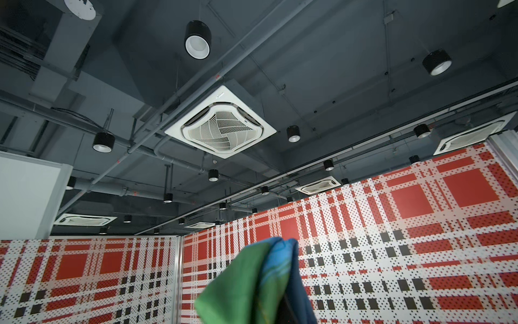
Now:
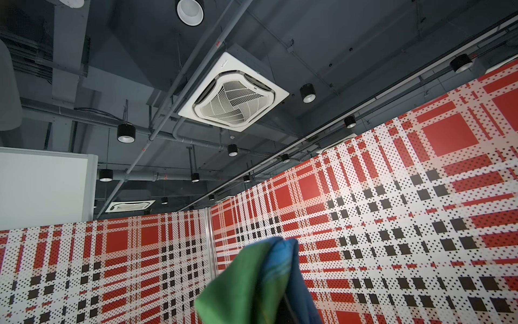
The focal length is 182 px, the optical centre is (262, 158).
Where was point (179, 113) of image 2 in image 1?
[165, 131]
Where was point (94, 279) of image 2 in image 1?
[32, 312]
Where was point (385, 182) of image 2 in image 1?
[359, 235]
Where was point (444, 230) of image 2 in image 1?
[407, 288]
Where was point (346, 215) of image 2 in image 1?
[322, 263]
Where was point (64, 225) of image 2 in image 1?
[13, 242]
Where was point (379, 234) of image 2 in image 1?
[351, 286]
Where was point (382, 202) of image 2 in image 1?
[355, 254]
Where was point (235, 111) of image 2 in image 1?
[223, 139]
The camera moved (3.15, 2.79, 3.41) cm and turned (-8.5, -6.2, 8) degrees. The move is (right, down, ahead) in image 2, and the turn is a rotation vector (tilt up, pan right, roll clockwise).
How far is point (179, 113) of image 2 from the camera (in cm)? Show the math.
Same point in image 1: (165, 131)
Lens distortion: small
Without the rotation = (165, 131) rotated by (8.5, 6.2, -8) degrees = (182, 117)
Disparity in y = 117 - 113 = 4 px, too small to triangulate
Depth ≈ 203.8 cm
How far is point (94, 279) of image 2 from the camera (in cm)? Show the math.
Same point in image 1: (32, 312)
Lens distortion: small, but non-square pixels can throw off triangulation
Depth ≈ 63.4 cm
